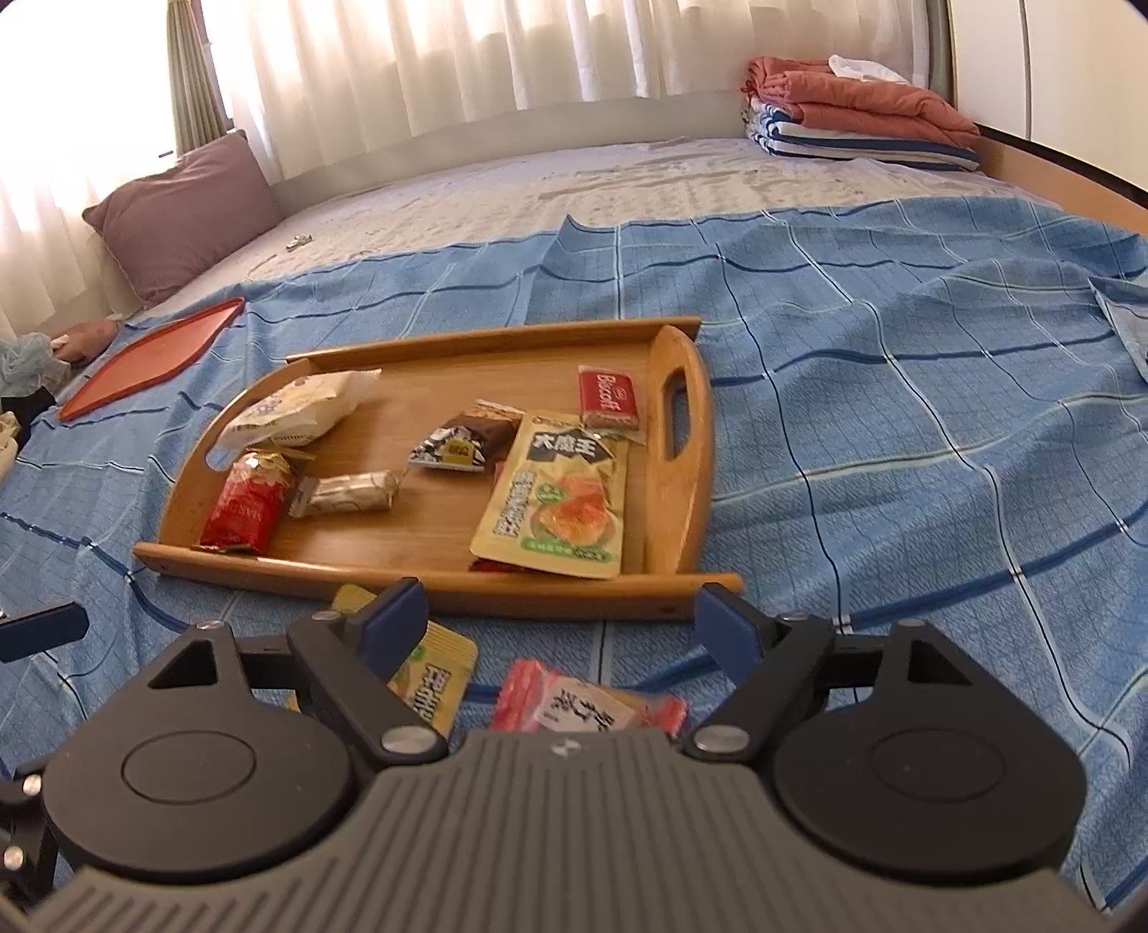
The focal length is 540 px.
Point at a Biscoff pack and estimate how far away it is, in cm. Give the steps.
Pixel: (609, 395)
Endpoints: (580, 398), (636, 398)
Span in the image = 636 - 580 = 56 px
Real span: about 3.6 cm
Depth = focal length * real span / span in the image = 540 * 3.6 / 56 = 34.7 cm
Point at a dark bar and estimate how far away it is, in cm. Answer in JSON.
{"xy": [467, 442], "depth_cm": 31.0}
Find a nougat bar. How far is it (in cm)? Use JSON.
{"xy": [349, 492], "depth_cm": 29.6}
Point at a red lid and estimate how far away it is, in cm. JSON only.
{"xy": [151, 359], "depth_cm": 66.2}
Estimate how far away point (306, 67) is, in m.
1.20
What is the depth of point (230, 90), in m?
1.23
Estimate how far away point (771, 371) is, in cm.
35.0
